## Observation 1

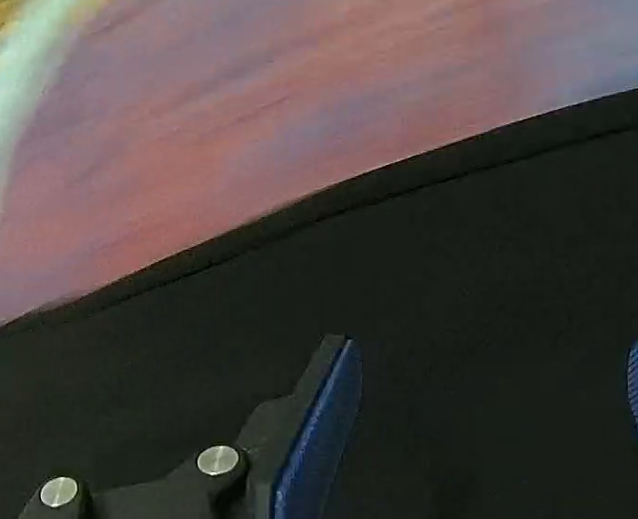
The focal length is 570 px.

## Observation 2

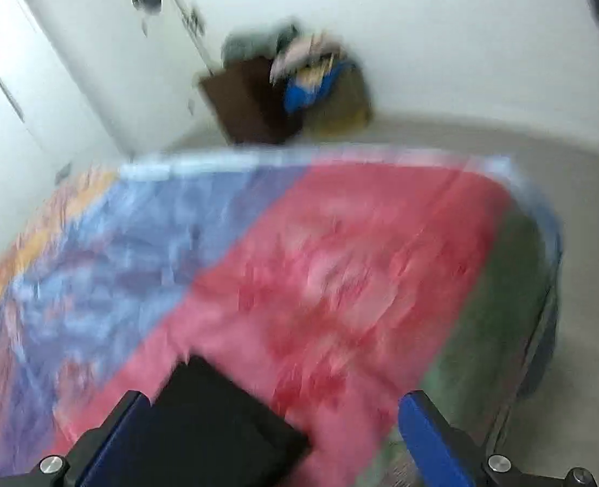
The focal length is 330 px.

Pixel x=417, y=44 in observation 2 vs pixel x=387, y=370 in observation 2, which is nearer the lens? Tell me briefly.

Pixel x=387, y=370 in observation 2 is nearer.

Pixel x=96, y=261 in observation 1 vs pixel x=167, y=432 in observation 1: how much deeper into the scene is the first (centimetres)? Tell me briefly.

About 17.6cm.

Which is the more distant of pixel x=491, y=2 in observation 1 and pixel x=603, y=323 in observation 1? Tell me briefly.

The farther one is pixel x=491, y=2 in observation 1.

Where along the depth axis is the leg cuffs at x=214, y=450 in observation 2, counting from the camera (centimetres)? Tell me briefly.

That's 17.9cm.

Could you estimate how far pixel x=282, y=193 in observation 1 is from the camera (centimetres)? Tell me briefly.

About 31.5cm.

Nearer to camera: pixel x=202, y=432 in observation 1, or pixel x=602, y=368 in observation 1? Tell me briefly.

I'd say pixel x=602, y=368 in observation 1.

